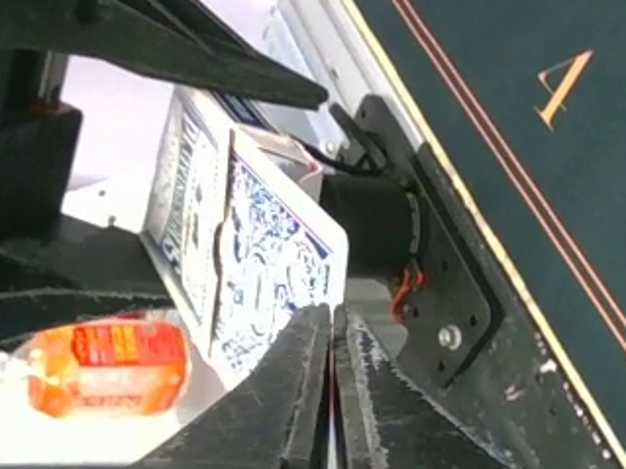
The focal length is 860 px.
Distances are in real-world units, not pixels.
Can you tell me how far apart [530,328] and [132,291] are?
0.240 metres

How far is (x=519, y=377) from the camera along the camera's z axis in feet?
1.447

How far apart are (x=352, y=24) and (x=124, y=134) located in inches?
10.25

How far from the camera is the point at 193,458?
3.26 inches

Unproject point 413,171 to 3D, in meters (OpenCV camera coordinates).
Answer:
(0.062, -0.039, 0.528)

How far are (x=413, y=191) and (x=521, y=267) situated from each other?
0.100 meters

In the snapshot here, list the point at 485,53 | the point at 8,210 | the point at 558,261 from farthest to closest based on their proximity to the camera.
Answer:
the point at 485,53
the point at 558,261
the point at 8,210

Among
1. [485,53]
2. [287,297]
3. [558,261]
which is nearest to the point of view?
[287,297]

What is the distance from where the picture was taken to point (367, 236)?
49.6 centimetres

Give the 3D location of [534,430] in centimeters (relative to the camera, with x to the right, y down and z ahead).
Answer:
(11.2, 9.9, 42.9)

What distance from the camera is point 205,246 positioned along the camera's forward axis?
0.231m

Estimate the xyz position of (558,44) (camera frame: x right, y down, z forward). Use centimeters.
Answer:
(12.3, -9.5, 42.2)

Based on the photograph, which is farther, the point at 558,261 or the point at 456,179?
the point at 456,179

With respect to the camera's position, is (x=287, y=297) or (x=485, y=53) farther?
(x=485, y=53)

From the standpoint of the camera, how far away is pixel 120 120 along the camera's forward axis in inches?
30.08

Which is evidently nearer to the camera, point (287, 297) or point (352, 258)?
point (287, 297)

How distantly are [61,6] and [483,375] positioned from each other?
32.5 centimetres

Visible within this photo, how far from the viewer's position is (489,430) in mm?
456

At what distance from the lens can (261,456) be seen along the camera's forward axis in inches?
3.30

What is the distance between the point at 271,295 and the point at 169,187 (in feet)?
0.285

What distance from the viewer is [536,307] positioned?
0.432 m

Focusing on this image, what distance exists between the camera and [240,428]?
0.297 feet

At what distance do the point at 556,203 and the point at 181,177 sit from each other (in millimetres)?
230
